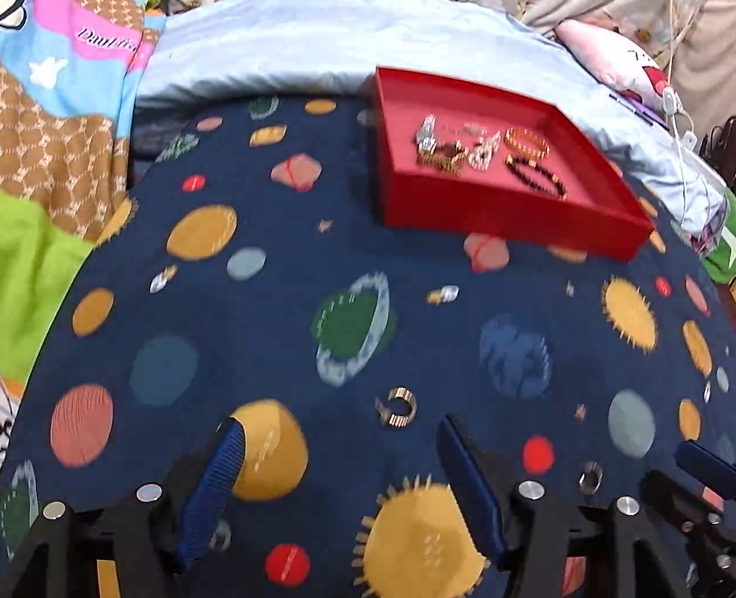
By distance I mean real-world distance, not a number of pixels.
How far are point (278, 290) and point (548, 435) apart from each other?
0.586 feet

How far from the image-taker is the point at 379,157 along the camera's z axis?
0.977ft

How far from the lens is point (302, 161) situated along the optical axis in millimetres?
290

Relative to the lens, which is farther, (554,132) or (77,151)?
(554,132)

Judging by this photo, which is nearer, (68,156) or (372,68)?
(68,156)

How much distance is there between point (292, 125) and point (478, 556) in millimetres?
388

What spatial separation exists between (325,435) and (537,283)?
178mm

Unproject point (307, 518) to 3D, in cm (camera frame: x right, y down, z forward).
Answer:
(-2.6, 9.8, 13.6)

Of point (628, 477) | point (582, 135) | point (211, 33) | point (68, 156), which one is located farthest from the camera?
point (211, 33)

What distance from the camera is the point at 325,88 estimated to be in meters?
0.368

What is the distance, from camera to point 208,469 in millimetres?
78

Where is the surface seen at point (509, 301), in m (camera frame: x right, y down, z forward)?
(0.094, 0.001, 0.223)

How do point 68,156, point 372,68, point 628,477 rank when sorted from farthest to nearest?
point 372,68, point 68,156, point 628,477

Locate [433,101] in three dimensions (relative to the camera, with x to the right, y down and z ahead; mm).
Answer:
(83, -242, 383)

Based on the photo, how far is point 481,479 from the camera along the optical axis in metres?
0.079

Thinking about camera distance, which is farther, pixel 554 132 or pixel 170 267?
pixel 554 132

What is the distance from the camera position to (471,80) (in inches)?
14.25

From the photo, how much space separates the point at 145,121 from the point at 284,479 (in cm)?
47.1

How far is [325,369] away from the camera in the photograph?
181 millimetres

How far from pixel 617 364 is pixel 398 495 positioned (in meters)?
0.179

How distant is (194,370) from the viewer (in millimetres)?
170

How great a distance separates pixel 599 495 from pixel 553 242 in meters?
0.189

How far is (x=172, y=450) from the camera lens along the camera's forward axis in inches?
5.64
